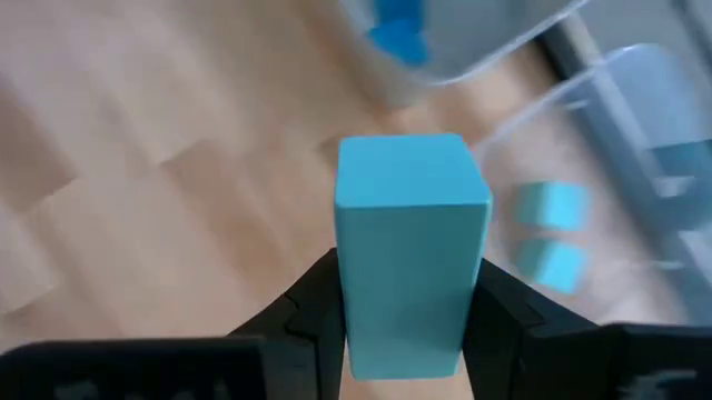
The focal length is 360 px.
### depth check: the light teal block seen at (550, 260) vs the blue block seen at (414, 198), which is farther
That would be the light teal block.

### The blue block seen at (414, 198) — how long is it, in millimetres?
About 66 millimetres, I think.

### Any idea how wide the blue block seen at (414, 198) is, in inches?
1.2 inches or so.

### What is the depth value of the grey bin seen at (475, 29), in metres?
0.267 metres or so.

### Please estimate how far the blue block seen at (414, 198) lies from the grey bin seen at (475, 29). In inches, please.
I get 9.7 inches.

